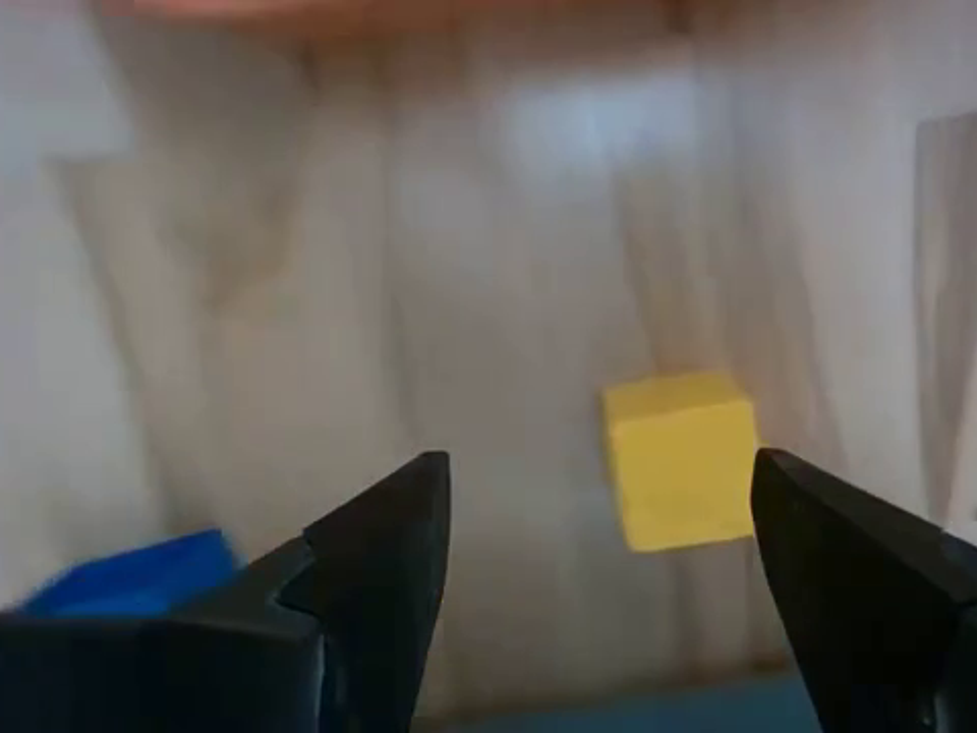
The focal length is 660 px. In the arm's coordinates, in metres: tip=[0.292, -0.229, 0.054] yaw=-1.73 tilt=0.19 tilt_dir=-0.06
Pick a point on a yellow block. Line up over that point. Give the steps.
Yellow block: pixel (682, 459)
Spot straight below the gripper: (580, 409)
Error right in the image ≈ 0.019 m
Error up in the image ≈ -0.003 m
Image right, in the arm's axes = (cos(yaw), sin(yaw)) = (cos(-1.73), sin(-1.73)) = (-0.159, -0.987)
Image up, in the arm's axes = (-sin(yaw), cos(yaw)) = (0.987, -0.159)
Move = error right * image right + error up * image up = 0.019 * (-0.159, -0.987) + (-0.003) * (0.987, -0.159) = (-0.006, -0.018) m
New position = tip + move = (0.292, -0.229) + (-0.006, -0.018) = (0.286, -0.247) m
Length of the move = sqrt((-0.006)^2 + (-0.018)^2) = 0.019 m
Lined up before moving (within 0.02 m)? 0.019 < 0.02, so yes
